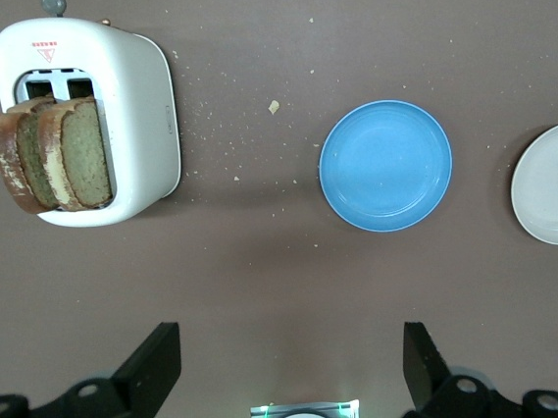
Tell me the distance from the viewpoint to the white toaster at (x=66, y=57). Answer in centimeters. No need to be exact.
38 centimeters, roughly.
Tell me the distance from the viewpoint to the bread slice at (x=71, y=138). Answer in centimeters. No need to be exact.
35 centimeters, roughly.
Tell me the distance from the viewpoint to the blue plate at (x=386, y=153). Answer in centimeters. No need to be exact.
58 centimeters, roughly.
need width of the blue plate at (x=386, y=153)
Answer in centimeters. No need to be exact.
roughly 20 centimeters
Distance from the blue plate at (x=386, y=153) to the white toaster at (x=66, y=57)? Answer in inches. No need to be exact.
17 inches or so.
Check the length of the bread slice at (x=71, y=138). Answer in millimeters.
Around 103 millimeters long.
